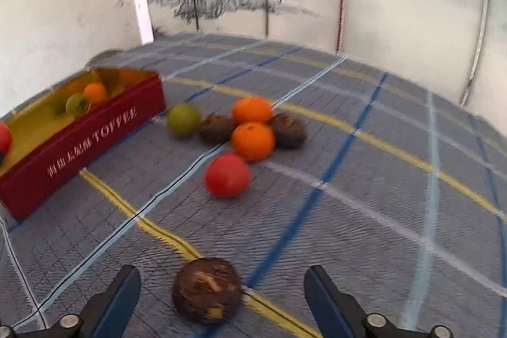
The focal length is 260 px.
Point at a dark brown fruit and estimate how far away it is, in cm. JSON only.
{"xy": [208, 295], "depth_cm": 12.1}
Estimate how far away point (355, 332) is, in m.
0.064
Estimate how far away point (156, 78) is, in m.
0.274
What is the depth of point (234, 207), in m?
0.189
